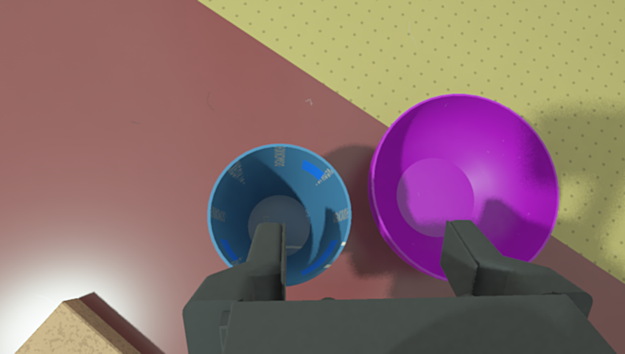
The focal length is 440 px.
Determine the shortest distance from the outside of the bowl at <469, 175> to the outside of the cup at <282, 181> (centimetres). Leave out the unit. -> 2
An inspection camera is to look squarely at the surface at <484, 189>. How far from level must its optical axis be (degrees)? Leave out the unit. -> 53
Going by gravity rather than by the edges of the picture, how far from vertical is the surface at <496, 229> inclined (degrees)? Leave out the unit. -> 44
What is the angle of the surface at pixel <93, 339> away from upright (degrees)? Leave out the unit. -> 90
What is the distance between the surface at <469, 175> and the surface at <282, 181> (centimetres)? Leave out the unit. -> 11
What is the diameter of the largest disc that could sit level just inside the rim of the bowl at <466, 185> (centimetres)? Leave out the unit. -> 9
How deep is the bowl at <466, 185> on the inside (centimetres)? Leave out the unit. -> 4
